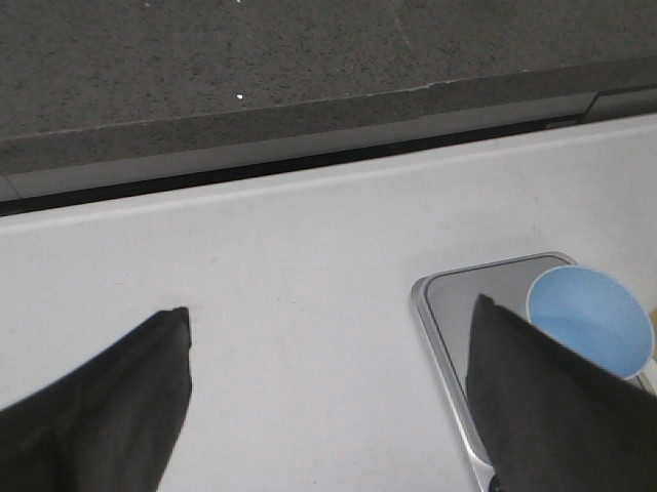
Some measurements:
What's the range from the camera to the spot at pixel (453, 171)?
1: 368 mm 2: 526 mm
2
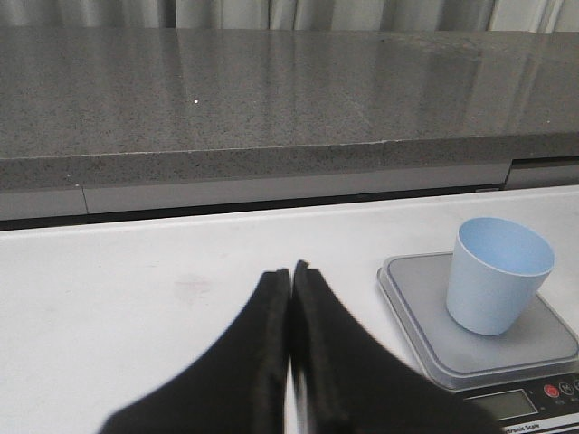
What's the range from the camera to the spot at pixel (134, 266)?
1: 280 mm 2: 492 mm 3: 90 mm 4: 159 mm
2
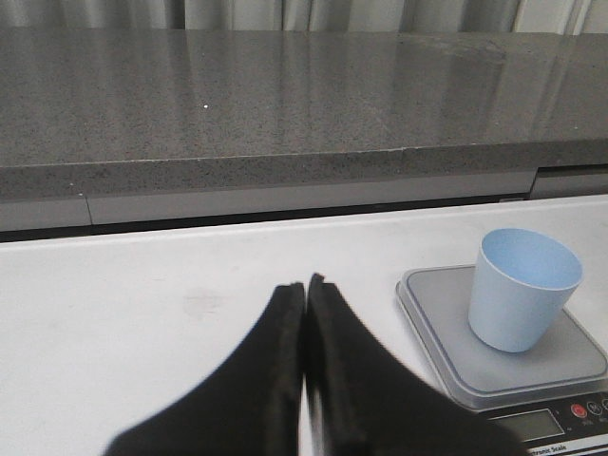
What's the range from the camera to the spot at pixel (510, 41)?
1: 1111 mm 2: 5021 mm 3: 523 mm 4: 2362 mm
1
